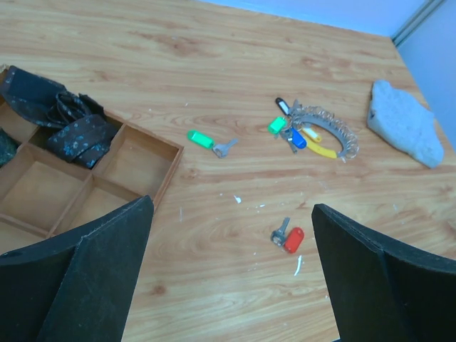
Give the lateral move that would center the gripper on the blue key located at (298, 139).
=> right 5 inches
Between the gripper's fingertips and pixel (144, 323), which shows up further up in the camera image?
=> the gripper's fingertips
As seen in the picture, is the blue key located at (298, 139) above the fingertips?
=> yes
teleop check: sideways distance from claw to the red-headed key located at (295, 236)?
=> right 4 inches
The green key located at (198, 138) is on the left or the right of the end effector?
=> left
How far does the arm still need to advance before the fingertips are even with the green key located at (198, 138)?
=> 10 inches
